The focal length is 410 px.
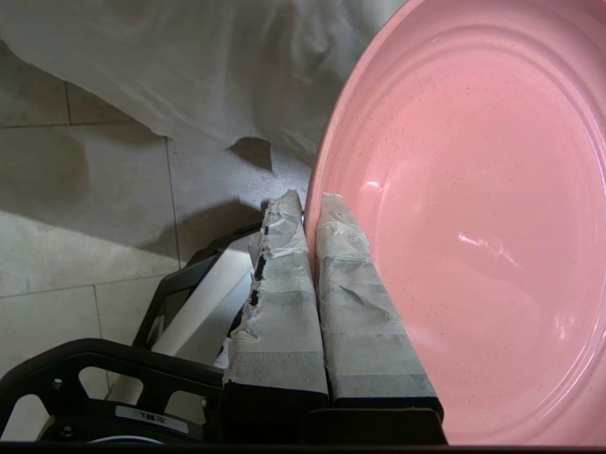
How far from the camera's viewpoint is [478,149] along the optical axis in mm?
178

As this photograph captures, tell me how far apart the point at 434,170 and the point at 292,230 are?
0.266 feet

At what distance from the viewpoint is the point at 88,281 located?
828mm

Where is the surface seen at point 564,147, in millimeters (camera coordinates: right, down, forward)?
(116, -35, 190)

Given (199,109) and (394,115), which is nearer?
(394,115)

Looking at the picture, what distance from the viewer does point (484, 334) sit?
180 millimetres

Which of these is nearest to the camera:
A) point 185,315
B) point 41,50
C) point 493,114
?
point 493,114

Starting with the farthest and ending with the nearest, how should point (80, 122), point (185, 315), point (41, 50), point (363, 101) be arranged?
point (80, 122) > point (185, 315) > point (41, 50) > point (363, 101)

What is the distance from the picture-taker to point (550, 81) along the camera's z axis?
7.18 inches

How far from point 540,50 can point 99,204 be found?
32.52 inches

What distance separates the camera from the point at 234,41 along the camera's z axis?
45.8cm

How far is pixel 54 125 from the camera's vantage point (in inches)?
30.23

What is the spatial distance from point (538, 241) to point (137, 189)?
31.47 inches

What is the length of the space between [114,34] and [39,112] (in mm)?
430

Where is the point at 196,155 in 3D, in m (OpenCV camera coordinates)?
(-0.231, -0.155, 0.876)

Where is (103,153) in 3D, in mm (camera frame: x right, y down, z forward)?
(-406, -150, 809)

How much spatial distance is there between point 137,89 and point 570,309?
1.663ft

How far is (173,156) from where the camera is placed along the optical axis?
861mm

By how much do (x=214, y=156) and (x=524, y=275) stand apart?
0.784m

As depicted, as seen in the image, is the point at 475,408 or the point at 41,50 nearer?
the point at 475,408

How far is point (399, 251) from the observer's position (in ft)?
0.555

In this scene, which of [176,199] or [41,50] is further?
[176,199]

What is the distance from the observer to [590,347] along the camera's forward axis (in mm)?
191
